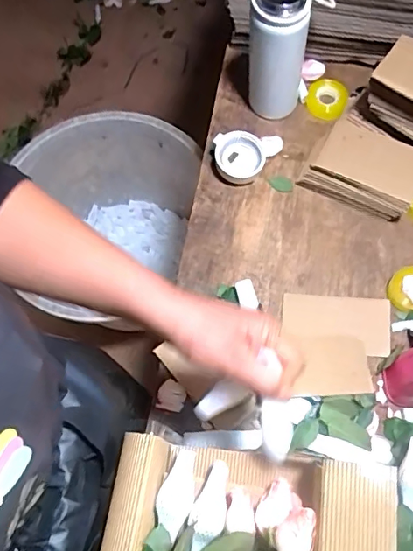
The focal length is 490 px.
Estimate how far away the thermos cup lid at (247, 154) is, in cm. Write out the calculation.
Edges: (211, 150), (282, 150)
Real size ~ 9.7 cm
Apparent size = 282 - 211 = 71 px
Depth = focal length * real size / apparent size = 490 * 9.7 / 71 = 66.9 cm
